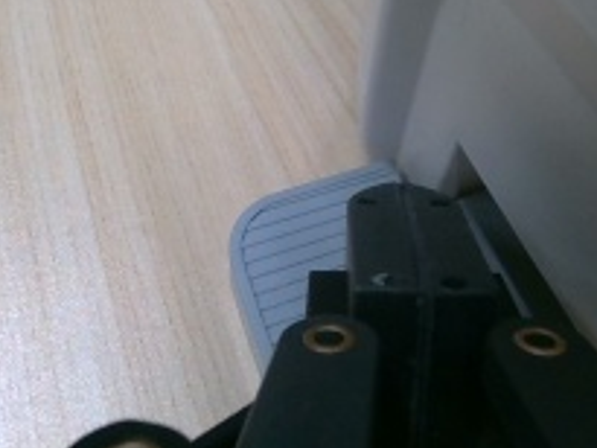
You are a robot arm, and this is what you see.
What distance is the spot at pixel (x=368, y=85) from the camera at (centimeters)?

Its depth is about 12.0 cm.

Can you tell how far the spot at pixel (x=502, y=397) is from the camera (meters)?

Around 0.063 m.

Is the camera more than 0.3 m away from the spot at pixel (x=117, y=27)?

No

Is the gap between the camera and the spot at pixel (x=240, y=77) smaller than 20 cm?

Yes

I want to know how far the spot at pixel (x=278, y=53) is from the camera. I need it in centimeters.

About 15.3 cm.

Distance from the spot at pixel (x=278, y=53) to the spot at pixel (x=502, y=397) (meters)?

Approximately 0.111 m.

